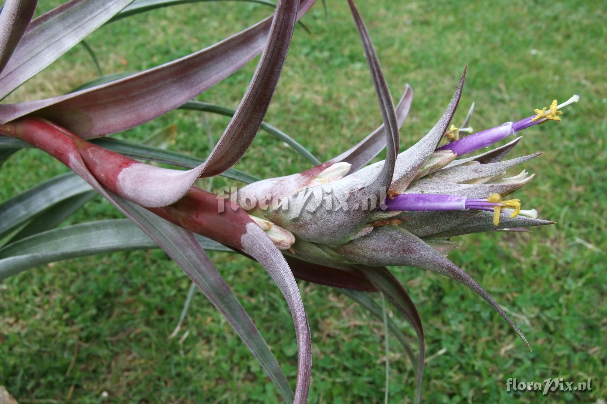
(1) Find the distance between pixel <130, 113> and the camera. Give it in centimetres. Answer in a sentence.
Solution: Pixel <130, 113> sits 24.6 centimetres from the camera.
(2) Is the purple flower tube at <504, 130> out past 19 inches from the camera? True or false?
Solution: False.
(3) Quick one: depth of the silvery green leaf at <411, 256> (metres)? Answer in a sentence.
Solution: The silvery green leaf at <411, 256> lies at roughly 0.202 metres from the camera.
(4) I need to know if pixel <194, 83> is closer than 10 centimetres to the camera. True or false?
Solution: False.
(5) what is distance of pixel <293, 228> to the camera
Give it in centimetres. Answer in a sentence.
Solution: Pixel <293, 228> is at a depth of 21.0 centimetres.
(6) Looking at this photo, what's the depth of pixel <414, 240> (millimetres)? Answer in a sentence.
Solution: The depth of pixel <414, 240> is 201 millimetres.
